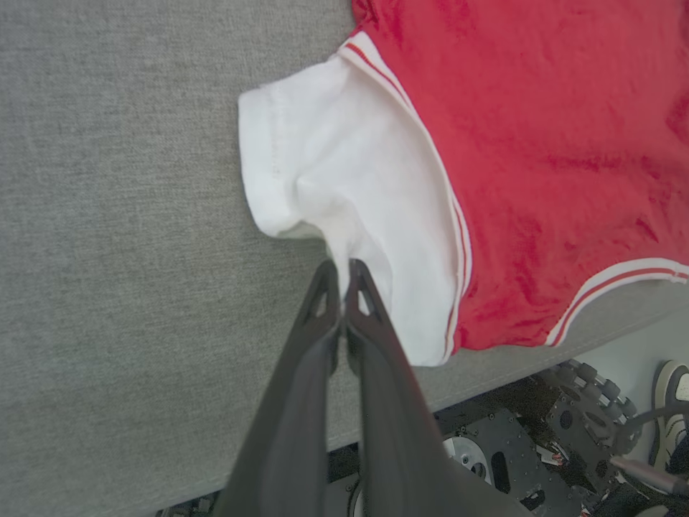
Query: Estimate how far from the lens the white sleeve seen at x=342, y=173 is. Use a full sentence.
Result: From the lens, the white sleeve seen at x=342, y=173 is about 0.148 m away.
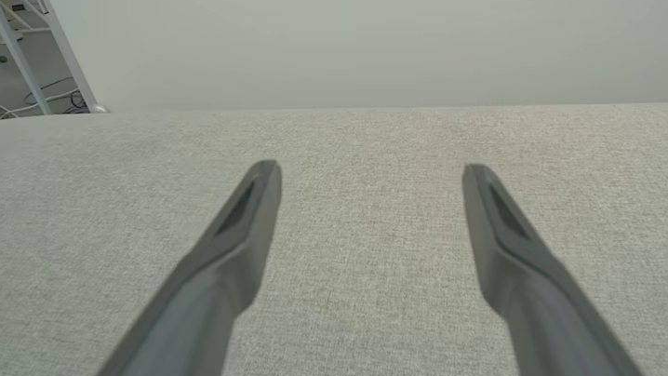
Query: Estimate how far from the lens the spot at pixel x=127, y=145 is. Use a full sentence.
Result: From the lens, the spot at pixel x=127, y=145 is about 0.453 m away.
